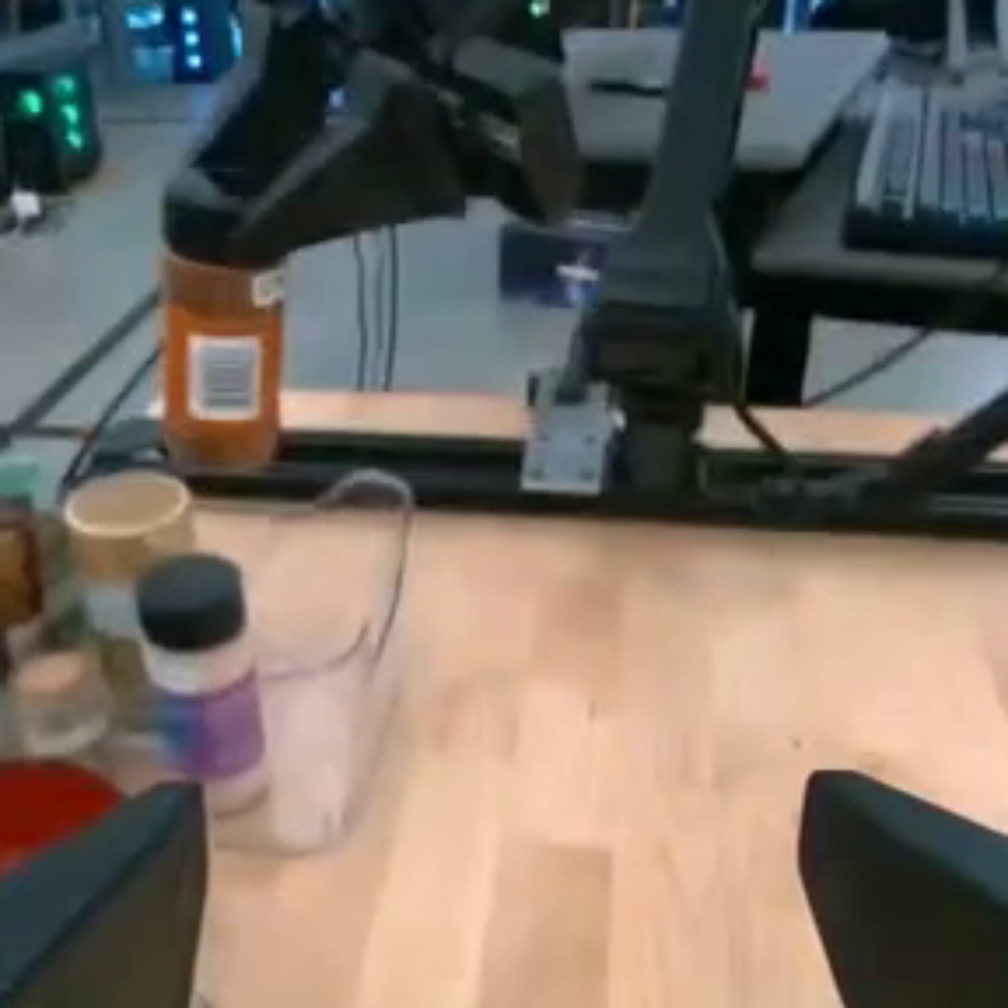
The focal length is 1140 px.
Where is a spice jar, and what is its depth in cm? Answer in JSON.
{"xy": [197, 656], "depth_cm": 46.4}
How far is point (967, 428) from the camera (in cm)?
65.2
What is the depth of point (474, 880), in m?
0.48
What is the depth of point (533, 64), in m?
0.34
